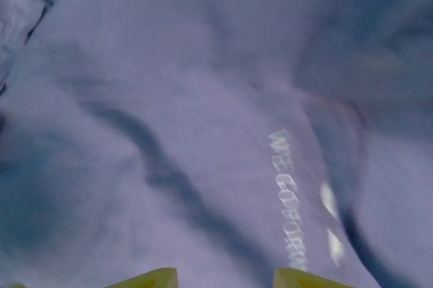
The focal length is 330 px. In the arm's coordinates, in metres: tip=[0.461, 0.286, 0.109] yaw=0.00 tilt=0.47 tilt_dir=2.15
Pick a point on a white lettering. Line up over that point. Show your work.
White lettering: pixel (290, 209)
Going straight down, the gripper lands at: (269, 213)
Error right in the picture ≈ 0.012 m
Error up in the picture ≈ 0.003 m
Picture right, in the arm's axes = (cos(yaw), sin(yaw)) = (cos(0.00), sin(0.00)) = (1.000, 0.000)
Picture up, in the arm's axes = (-sin(yaw), cos(yaw)) = (0.000, 1.000)
Move = error right * picture right + error up * picture up = 0.012 * (1.000, 0.000) + 0.003 * (0.000, 1.000) = (0.012, 0.003) m
Goal = tip + move = (0.461, 0.286) + (0.012, 0.003) = (0.473, 0.289) m
Distance to move = sqrt(0.012^2 + 0.003^2) = 0.012 m
Lined up before moving (within 0.02 m)? 0.012 < 0.02, so yes
